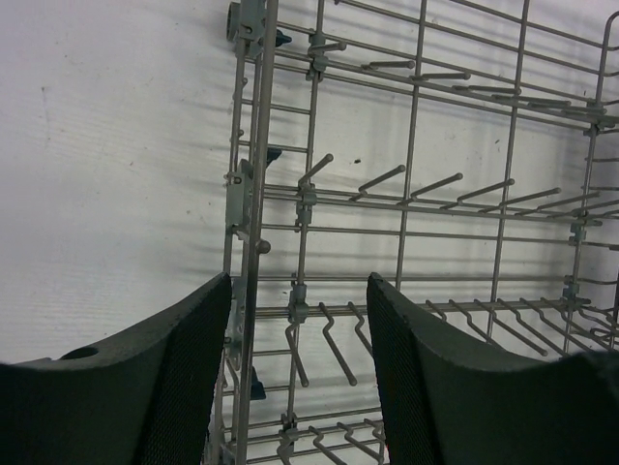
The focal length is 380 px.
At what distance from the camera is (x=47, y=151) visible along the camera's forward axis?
0.856ft

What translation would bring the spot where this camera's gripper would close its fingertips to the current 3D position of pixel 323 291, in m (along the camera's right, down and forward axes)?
(0.015, 0.026, 0.193)

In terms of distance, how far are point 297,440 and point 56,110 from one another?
32.2 centimetres

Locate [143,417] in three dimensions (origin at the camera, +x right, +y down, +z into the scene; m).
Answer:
(-0.032, 0.034, 0.070)

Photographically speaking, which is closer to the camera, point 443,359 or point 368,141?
point 443,359

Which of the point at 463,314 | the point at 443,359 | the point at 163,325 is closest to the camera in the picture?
the point at 443,359

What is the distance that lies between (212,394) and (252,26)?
19.8cm

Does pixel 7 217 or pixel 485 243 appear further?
pixel 485 243

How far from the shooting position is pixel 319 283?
1.113ft

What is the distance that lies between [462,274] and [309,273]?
0.17 metres

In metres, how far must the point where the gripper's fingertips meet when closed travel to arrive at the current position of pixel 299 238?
0.18

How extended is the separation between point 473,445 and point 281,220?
277 mm

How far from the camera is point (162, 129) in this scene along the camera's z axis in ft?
0.93

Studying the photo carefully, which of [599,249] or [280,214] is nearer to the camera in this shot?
[280,214]

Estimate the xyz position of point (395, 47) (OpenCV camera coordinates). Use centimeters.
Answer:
(7.2, -16.9, 33.9)

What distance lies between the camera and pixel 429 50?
0.35 meters

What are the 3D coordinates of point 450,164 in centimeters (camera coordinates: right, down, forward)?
(13.3, -7.0, 37.2)

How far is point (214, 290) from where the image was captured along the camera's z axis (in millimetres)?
126

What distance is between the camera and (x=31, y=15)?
9.84 inches

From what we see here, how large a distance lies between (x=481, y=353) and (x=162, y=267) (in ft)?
0.88

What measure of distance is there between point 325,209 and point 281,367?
0.14 m

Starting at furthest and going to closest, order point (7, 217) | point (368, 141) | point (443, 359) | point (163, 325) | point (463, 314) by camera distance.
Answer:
point (463, 314) → point (368, 141) → point (7, 217) → point (163, 325) → point (443, 359)

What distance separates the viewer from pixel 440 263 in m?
0.38

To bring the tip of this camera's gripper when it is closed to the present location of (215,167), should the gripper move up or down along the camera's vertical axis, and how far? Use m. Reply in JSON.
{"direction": "up", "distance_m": 0.079}

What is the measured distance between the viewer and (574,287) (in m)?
0.42

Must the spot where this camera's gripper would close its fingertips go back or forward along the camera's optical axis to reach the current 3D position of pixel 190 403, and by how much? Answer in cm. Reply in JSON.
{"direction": "back", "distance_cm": 5.0}

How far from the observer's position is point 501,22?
373 mm
